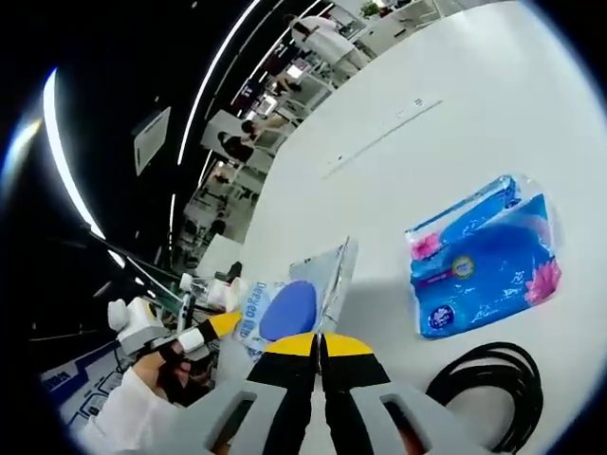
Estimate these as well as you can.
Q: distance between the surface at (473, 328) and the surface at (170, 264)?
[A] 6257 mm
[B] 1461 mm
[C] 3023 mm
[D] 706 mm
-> [A] 6257 mm
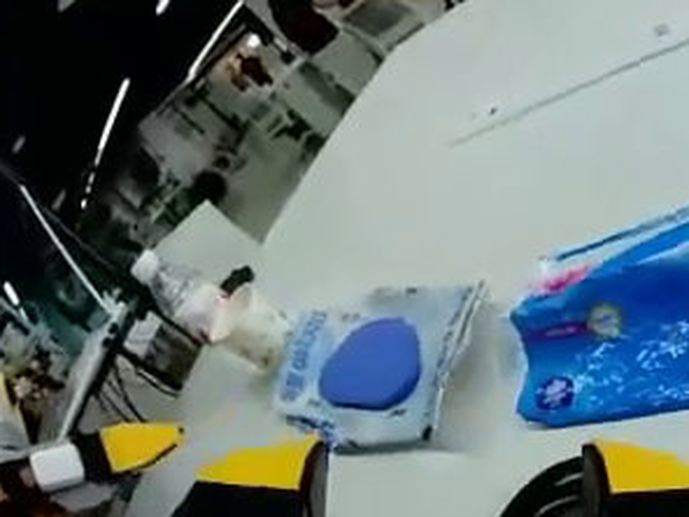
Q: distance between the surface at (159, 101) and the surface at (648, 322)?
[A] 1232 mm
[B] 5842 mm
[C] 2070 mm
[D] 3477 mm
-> [B] 5842 mm
